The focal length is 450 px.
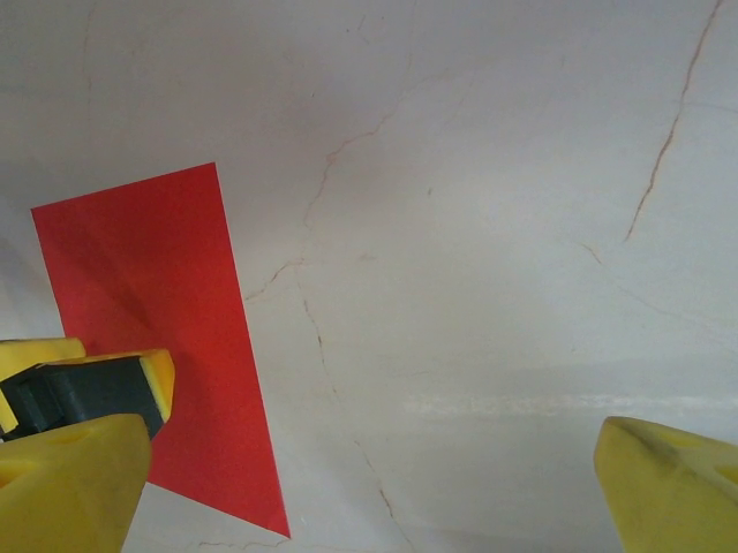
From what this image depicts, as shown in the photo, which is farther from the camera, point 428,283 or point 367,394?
point 367,394

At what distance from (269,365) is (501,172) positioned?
138 millimetres

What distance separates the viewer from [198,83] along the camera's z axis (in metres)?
0.20

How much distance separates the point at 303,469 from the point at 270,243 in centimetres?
11.2

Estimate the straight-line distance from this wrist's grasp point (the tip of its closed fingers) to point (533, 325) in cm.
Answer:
7.4

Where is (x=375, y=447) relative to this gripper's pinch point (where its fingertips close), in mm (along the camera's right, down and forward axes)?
(2, 39, 98)

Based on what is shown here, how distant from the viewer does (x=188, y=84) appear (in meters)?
0.20

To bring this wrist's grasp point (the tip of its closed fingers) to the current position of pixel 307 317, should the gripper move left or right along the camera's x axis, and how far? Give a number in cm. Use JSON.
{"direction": "left", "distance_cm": 2.7}

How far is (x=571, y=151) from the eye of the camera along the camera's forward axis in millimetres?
127

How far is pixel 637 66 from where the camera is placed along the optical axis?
114 millimetres

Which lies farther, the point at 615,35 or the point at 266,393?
the point at 266,393

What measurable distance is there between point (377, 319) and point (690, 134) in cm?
11.2

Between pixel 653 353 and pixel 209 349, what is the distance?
198 millimetres

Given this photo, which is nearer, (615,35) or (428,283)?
(615,35)

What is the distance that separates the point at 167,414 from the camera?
0.715 feet

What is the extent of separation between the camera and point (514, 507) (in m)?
0.16

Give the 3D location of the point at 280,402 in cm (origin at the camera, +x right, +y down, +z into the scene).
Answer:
(-4.1, 6.1, 21.7)

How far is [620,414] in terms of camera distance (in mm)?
136

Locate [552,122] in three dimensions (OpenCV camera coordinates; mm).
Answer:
(53, -44, 127)

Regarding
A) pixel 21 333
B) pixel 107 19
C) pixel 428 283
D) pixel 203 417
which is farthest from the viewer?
pixel 21 333

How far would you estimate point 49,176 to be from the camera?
0.943 feet

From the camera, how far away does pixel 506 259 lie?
144 mm

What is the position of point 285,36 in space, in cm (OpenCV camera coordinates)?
(-3.0, -9.0, 16.8)

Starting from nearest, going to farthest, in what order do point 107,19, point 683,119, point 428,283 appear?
point 683,119
point 428,283
point 107,19

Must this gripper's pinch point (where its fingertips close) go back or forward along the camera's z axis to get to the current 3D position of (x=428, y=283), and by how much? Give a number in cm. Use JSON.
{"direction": "forward", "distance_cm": 6.7}

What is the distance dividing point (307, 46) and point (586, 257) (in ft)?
0.40

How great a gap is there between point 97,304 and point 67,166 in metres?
0.09
